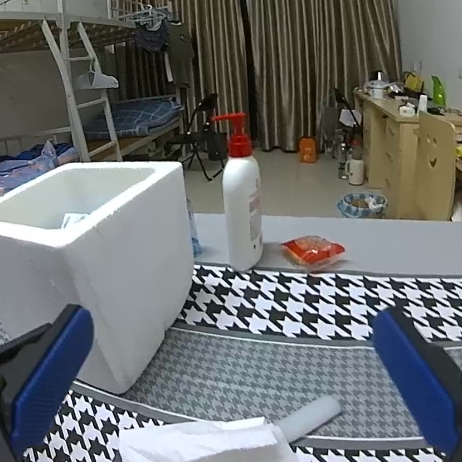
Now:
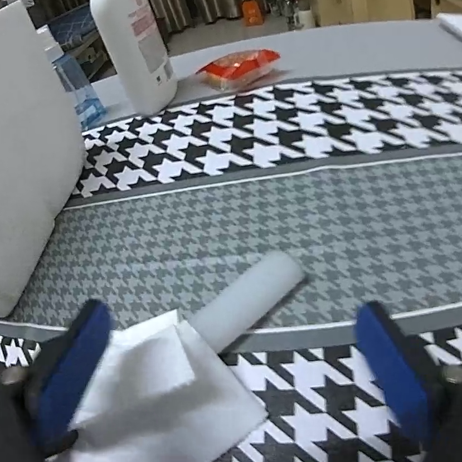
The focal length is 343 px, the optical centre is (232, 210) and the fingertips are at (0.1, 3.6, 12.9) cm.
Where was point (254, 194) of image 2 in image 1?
[315, 356]
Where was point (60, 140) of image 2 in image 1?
[179, 281]
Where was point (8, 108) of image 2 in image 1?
[160, 249]
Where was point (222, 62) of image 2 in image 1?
[301, 244]
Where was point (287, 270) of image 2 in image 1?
[332, 406]
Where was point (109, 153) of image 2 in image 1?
[207, 294]
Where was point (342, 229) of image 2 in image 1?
[366, 388]
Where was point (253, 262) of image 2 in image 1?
[311, 399]
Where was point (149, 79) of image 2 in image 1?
[249, 246]
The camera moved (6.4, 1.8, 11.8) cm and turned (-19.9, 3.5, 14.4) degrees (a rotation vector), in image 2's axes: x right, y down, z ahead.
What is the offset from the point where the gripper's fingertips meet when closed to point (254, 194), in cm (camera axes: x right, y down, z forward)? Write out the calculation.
In image 1: (315, 356)
Lens distortion: too large to triangulate
Depth by eye ≈ 20.7 cm
Right of the camera = (x - centre x) × depth / focal length = (254 - 232) × 20.7 / 343 = 1.3 cm
Down from the camera = (y - centre y) × depth / focal length = (194 - 210) × 20.7 / 343 = -1.0 cm
From the fingertips = (right, down, depth) - fingertips = (1.3, -1.0, 20.7) - (0.1, 3.6, 12.9) = (1.2, -4.6, 7.8) cm
Is that point where the fingertips would close? no
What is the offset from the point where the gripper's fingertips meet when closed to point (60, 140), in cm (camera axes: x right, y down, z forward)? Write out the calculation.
In image 1: (179, 281)
Lens distortion: too large to triangulate
Depth by eye ≈ 24.3 cm
Right of the camera ≈ -13.7 cm
Down from the camera ≈ -5.6 cm
From the fingertips = (right, down, depth) - fingertips = (-13.7, -5.6, 24.3) - (0.1, 3.6, 12.9) = (-13.8, -9.2, 11.4) cm
Is that point where the fingertips would close? no
